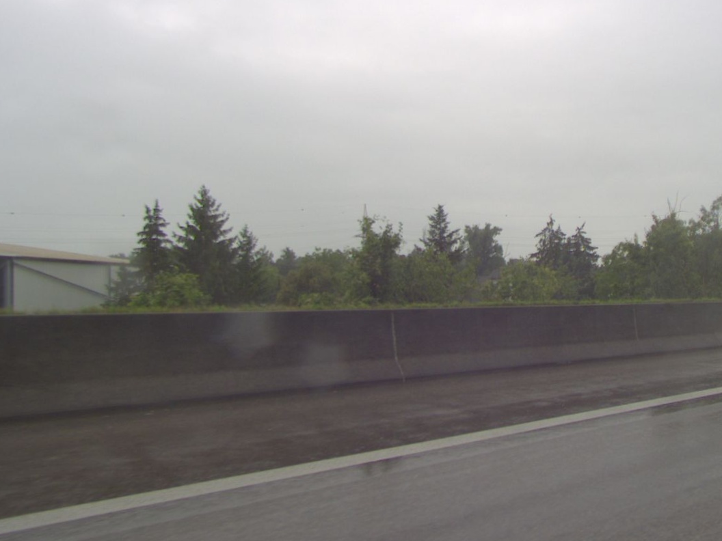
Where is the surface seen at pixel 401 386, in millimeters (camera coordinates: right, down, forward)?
(648, 1738, 10490)

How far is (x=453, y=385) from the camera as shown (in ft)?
35.0

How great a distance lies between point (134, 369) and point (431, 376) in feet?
15.0

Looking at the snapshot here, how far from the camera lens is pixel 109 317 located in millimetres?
8898

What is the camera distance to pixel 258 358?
978 centimetres

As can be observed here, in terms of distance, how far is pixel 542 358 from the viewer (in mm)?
12675

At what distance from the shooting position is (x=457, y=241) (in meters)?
50.1

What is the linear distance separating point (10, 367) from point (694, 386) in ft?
29.6

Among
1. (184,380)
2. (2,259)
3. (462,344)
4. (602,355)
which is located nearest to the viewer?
(184,380)

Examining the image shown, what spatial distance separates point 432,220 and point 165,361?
42156 mm

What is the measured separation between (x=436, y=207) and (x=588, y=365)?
3812 centimetres

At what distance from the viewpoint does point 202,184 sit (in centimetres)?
4724

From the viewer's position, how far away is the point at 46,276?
45.1m

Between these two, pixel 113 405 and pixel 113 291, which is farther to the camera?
pixel 113 291

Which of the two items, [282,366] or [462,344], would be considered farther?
[462,344]

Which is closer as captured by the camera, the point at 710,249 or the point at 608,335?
the point at 608,335

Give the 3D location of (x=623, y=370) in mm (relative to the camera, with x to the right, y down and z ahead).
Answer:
(4814, 1770, 11940)

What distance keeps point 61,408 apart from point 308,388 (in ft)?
10.2

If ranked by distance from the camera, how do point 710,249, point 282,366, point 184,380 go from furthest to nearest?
point 710,249
point 282,366
point 184,380

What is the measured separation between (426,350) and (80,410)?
5.29 m

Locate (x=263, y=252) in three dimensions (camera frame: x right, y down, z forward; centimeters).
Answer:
(-669, -120, 4925)

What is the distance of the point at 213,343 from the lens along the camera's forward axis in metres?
9.51

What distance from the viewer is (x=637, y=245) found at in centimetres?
3190
